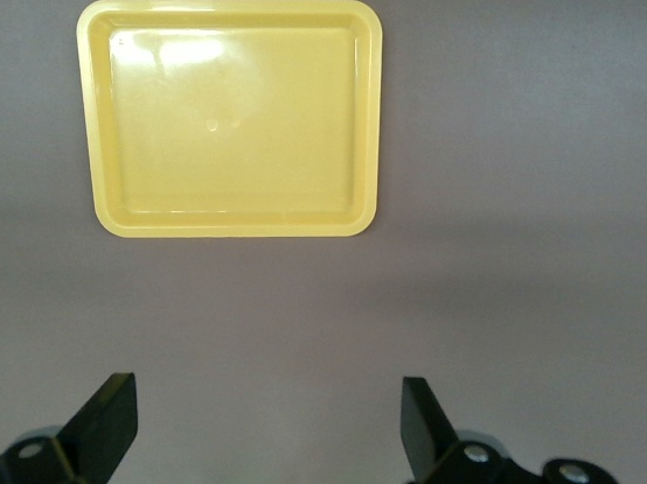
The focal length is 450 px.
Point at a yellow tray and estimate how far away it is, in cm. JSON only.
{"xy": [234, 109], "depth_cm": 53.7}
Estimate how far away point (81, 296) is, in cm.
58.7
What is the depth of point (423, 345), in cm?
60.8
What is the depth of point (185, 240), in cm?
57.2
